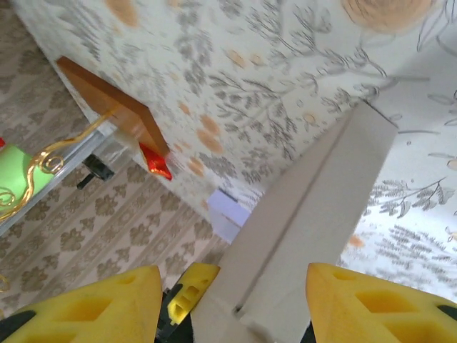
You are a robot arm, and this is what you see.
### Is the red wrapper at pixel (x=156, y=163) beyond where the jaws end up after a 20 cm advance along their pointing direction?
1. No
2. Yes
2

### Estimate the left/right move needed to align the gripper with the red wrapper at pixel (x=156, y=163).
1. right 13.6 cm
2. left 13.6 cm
2

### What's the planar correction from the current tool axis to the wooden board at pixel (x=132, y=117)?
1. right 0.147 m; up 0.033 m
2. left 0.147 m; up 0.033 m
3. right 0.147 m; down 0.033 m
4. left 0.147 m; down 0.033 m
4

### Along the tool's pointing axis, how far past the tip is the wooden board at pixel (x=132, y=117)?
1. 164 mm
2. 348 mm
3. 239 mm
2

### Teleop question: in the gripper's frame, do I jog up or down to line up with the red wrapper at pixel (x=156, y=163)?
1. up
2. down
2

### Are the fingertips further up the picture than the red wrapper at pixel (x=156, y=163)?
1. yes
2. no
2

